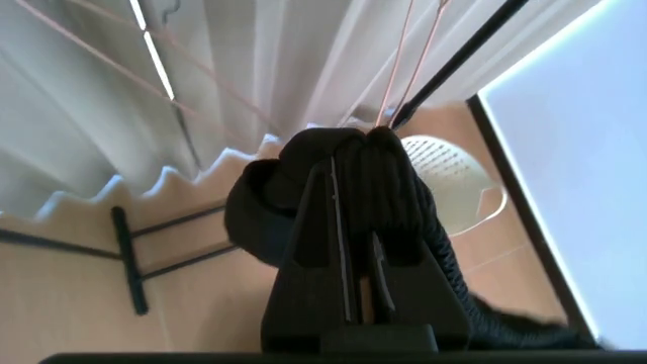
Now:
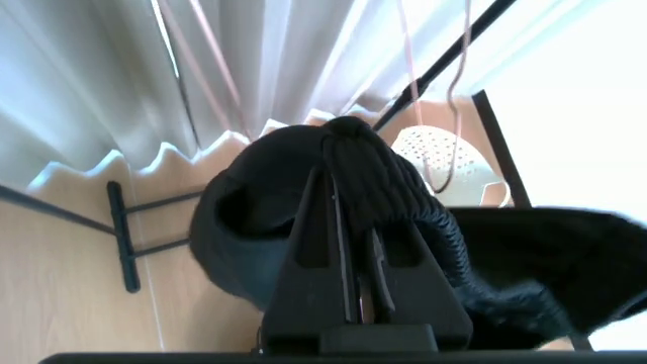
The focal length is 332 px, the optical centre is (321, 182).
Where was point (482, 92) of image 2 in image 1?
[475, 97]
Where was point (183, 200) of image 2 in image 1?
[187, 221]
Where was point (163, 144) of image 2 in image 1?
[163, 167]
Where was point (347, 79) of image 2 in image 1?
[341, 92]
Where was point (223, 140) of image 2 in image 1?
[223, 159]
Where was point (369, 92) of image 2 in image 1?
[364, 104]
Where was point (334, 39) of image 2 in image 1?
[325, 58]
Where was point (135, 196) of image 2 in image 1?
[139, 220]
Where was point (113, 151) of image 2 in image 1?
[115, 176]
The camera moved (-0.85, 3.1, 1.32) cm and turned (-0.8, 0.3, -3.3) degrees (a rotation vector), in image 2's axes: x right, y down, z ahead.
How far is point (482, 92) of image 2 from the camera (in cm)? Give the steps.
Same point in image 1: (475, 97)
Lens distortion: small
With the camera's turn undone = (475, 97) rotated by (0.8, -0.3, 3.3) degrees = (478, 101)
Shift in y = 101 - 92 = 9 px, too small to triangulate
Depth by eye: about 172.7 cm
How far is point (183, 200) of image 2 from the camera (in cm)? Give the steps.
Same point in image 1: (187, 221)
Lens distortion: small
With the camera's turn undone = (187, 221) rotated by (0.8, -0.3, 3.3) degrees = (183, 209)
Shift in y = 209 - 200 = 9 px, too small to triangulate
Depth by eye: about 129.2 cm
